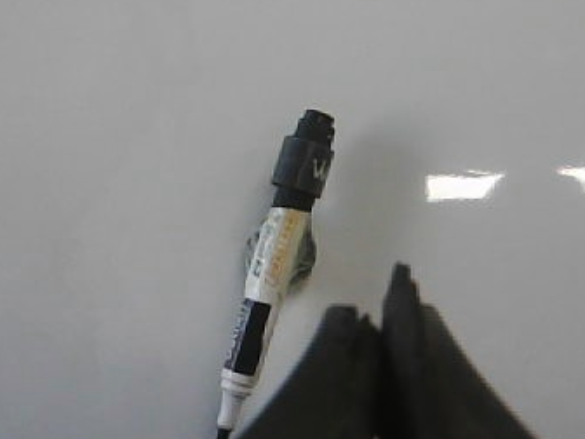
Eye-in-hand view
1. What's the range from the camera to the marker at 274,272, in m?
That's 0.351 m.
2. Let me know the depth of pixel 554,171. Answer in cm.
I'd estimate 36.1 cm.
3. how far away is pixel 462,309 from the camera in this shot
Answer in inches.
About 14.2 in.
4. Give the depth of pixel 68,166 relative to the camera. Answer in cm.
38.1 cm, roughly.
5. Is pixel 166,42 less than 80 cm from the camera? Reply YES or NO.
YES.
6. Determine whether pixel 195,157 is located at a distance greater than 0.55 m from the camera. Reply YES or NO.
NO.
